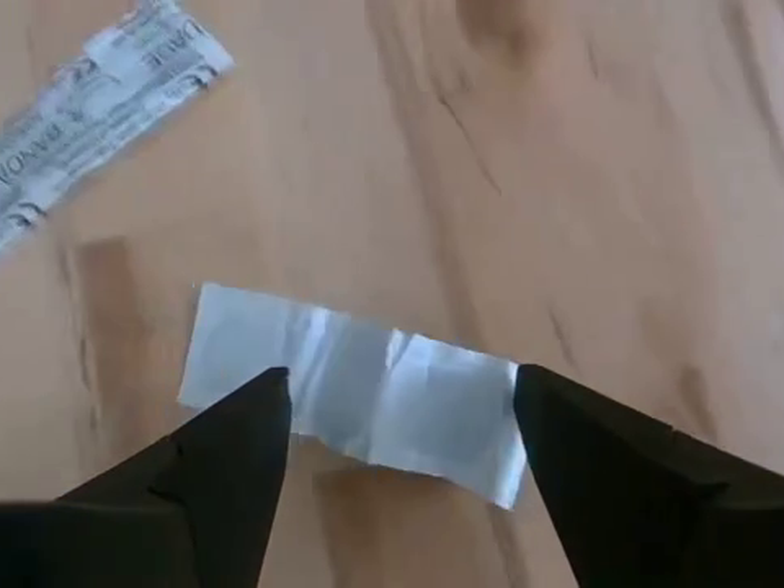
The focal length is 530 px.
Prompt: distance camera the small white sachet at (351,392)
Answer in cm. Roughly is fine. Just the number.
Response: 11

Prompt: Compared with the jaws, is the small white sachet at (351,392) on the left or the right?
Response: left

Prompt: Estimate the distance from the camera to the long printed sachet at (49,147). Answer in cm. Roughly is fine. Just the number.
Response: 13

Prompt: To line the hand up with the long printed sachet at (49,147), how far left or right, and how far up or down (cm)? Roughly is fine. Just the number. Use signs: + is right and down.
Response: [-9, -4]

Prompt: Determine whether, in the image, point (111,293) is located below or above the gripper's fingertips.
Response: above

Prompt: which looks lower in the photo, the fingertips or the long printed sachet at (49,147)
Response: the fingertips

